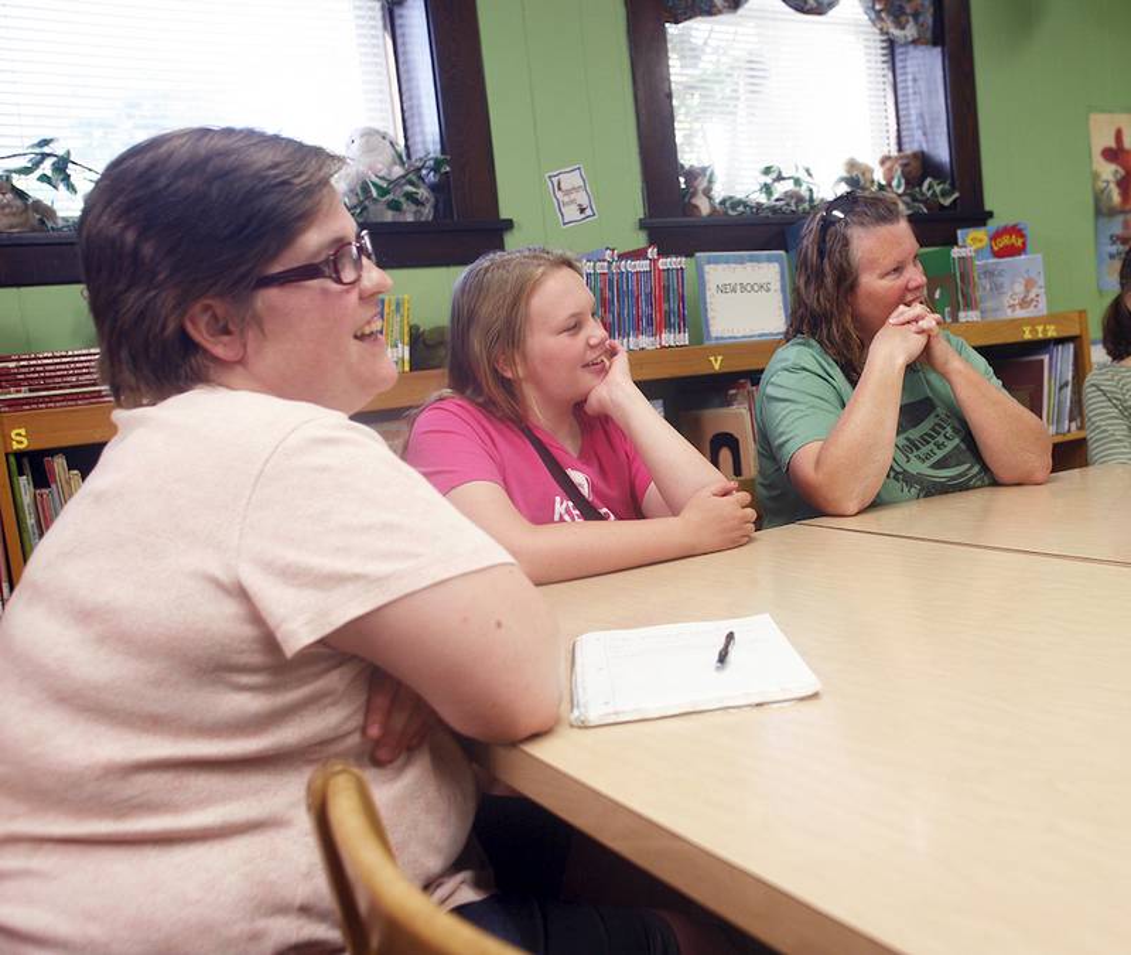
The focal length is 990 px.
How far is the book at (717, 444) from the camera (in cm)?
282.4
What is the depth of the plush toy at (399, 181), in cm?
277.7
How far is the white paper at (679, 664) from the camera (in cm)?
90.0
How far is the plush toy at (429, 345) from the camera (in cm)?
258.8
